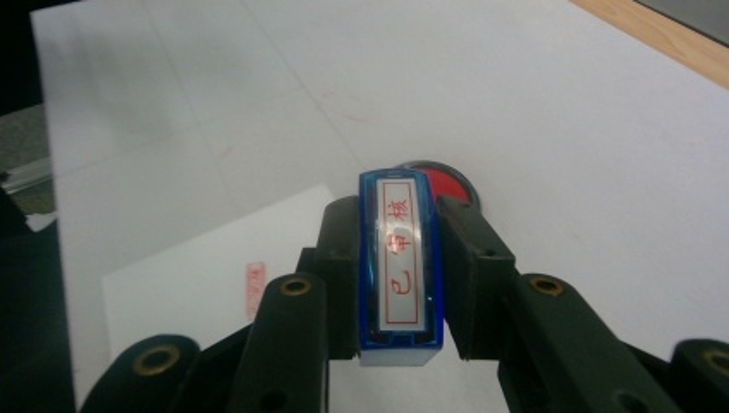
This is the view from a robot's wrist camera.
Input: the depth at pixel (686, 49)? Reply in plain English.
Output: That's 0.339 m.
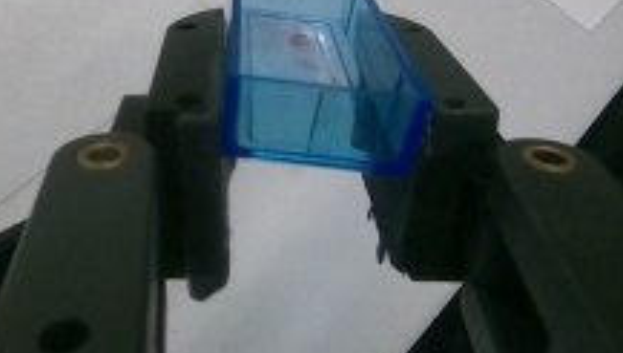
Input: the depth at pixel (101, 121)? Reply in plain English.
Output: That's 0.181 m.
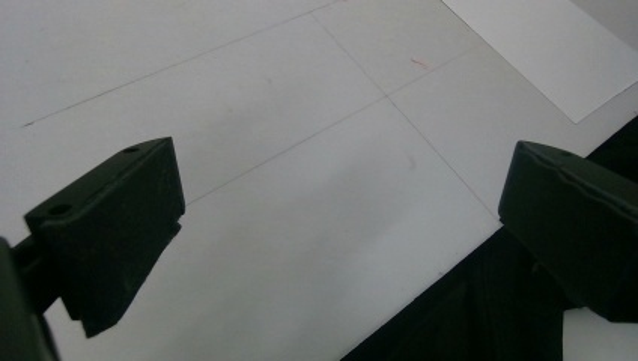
Input: the depth at pixel (215, 172)? Reply in plain English.
Output: That's 0.181 m.
